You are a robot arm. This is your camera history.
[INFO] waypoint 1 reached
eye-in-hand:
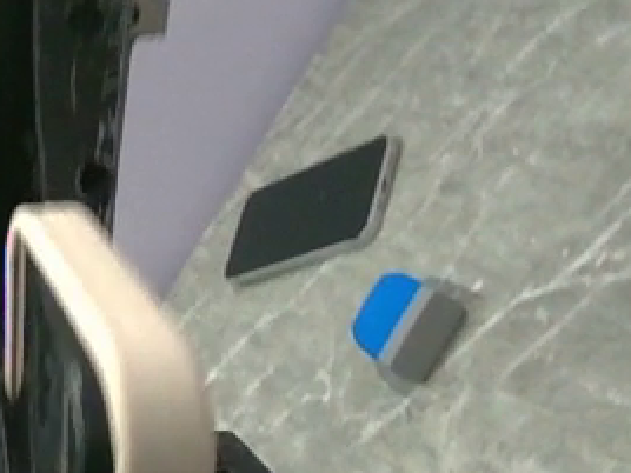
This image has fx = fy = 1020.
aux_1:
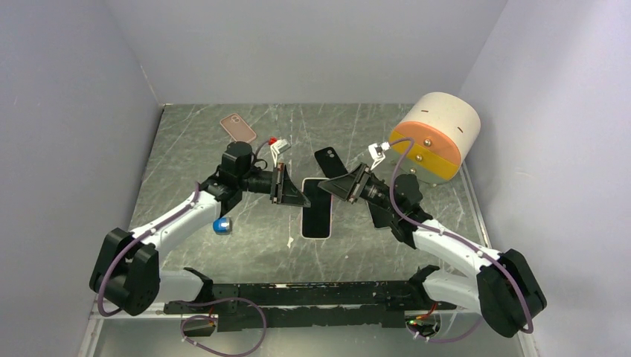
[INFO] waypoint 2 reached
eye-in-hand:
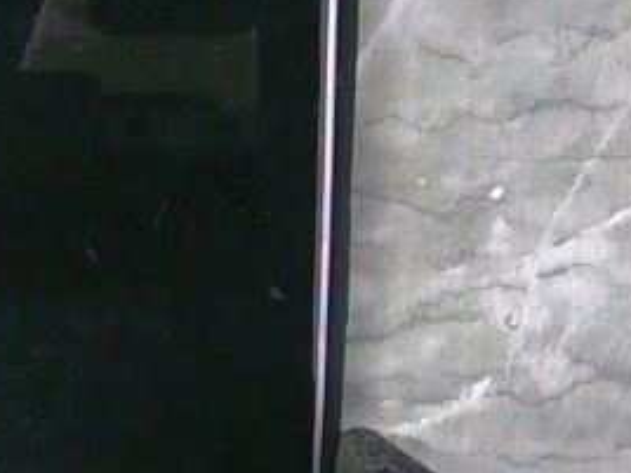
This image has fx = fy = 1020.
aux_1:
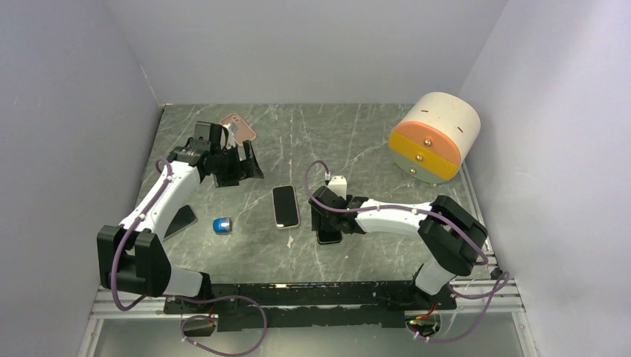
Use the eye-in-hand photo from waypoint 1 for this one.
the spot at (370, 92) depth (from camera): 675 mm
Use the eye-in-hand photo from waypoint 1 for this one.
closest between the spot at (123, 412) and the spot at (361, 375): the spot at (123, 412)
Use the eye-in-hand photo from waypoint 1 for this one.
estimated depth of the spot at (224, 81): 774 mm
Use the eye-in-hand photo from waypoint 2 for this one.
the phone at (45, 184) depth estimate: 126 mm
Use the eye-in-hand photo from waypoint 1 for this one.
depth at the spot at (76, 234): 150 mm
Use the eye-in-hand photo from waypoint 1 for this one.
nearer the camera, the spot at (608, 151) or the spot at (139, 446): the spot at (139, 446)
